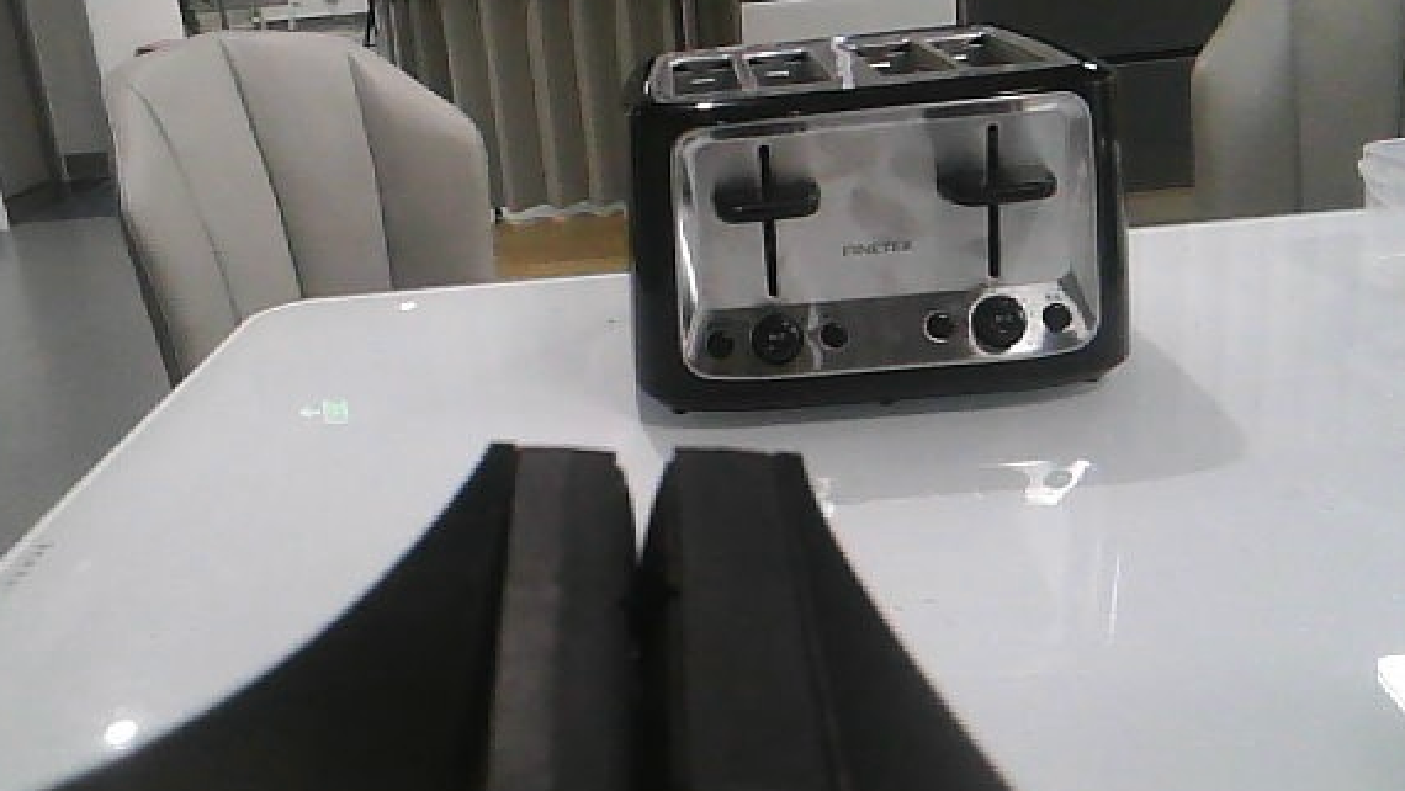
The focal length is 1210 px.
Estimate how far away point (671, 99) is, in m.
0.628
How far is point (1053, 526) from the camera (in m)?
0.520
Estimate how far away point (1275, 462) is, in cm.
55.7
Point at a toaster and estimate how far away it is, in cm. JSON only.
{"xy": [878, 218], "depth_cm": 61.8}
